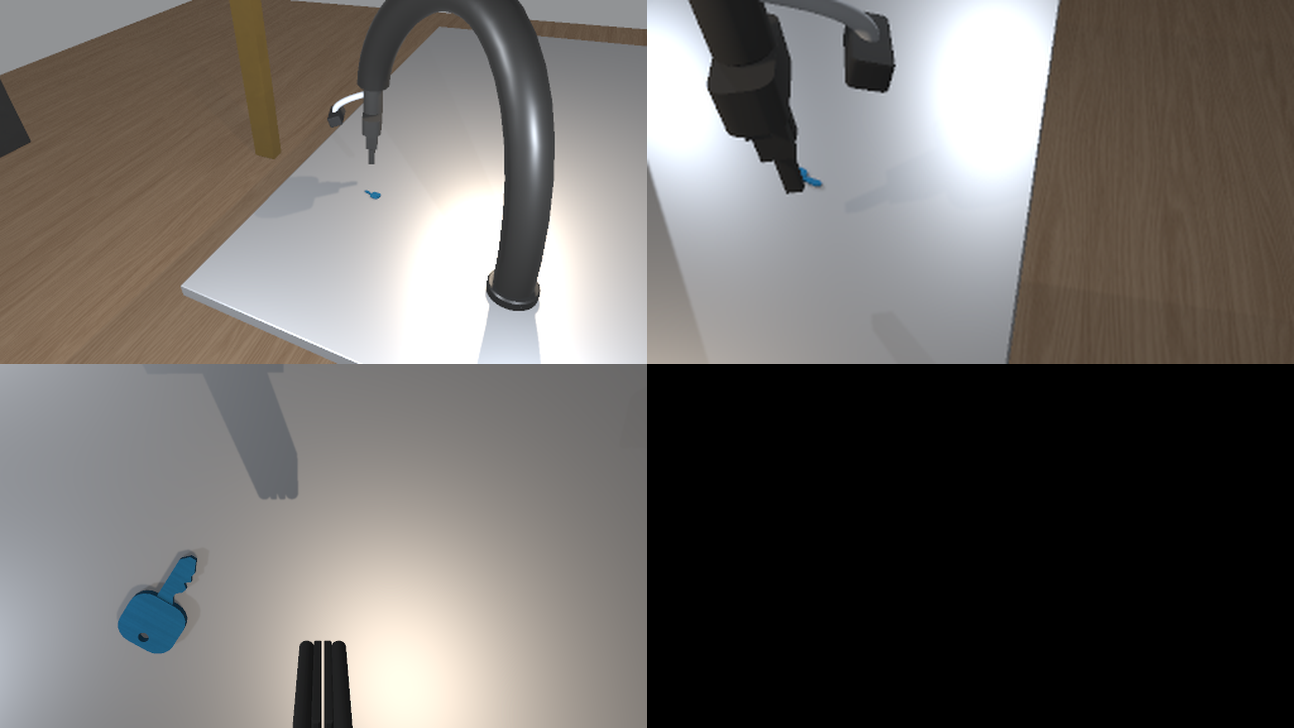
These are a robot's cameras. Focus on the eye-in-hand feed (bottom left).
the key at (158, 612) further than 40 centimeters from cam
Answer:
Nope.
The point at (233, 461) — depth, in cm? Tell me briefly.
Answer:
It's 17 centimeters away.
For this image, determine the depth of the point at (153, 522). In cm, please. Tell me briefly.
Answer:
Maybe 17 centimeters.
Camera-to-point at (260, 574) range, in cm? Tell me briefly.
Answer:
About 18 centimeters from the camera.
